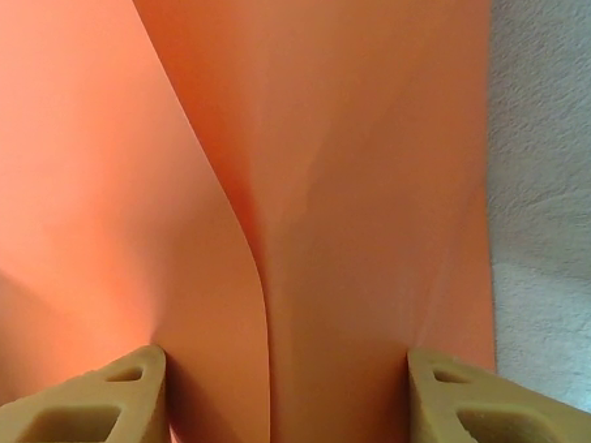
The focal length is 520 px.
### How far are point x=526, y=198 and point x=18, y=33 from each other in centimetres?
11.1

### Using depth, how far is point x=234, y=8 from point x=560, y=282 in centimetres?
8.7

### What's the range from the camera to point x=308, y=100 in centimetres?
7.7

